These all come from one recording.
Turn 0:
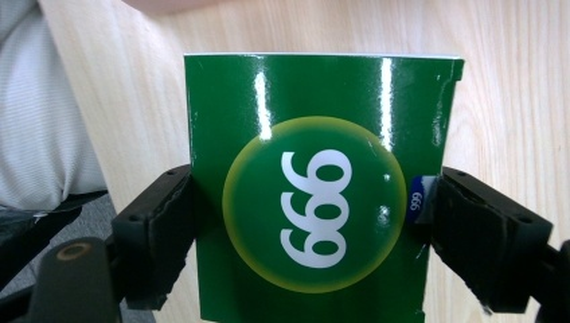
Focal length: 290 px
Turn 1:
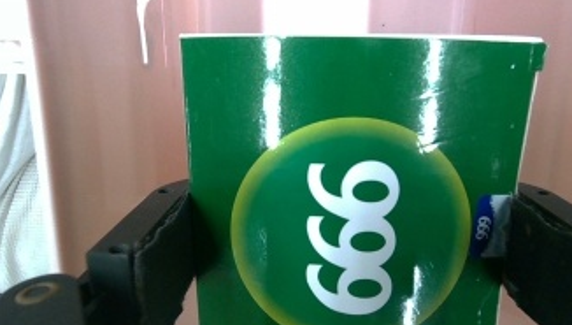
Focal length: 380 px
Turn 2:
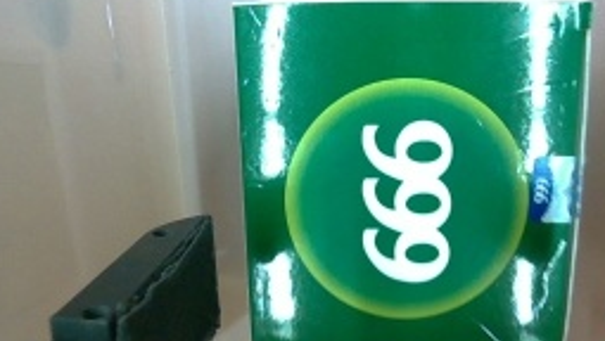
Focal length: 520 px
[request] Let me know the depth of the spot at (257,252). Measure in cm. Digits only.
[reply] 13.5
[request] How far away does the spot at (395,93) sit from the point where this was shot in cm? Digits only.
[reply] 12.5
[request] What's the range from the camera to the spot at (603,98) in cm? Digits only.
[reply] 17.8
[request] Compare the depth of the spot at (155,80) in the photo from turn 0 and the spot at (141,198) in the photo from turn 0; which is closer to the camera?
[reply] spot at (141,198) in the photo from turn 0
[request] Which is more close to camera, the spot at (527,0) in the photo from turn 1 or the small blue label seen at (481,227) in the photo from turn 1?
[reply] small blue label seen at (481,227) in the photo from turn 1
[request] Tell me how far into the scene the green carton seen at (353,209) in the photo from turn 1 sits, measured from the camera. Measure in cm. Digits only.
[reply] 8.1
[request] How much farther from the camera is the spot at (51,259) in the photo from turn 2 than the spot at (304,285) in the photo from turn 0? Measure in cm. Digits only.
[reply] 12.5
